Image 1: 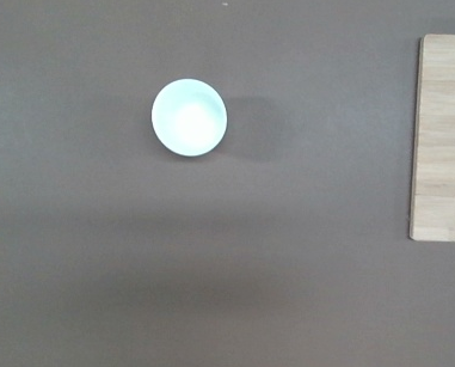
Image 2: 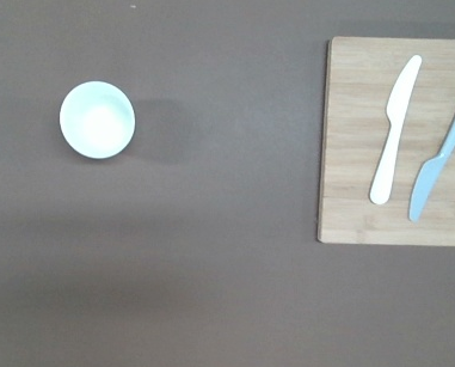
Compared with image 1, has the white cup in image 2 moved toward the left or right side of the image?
left

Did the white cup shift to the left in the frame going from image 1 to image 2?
yes

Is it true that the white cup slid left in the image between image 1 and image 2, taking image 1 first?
yes

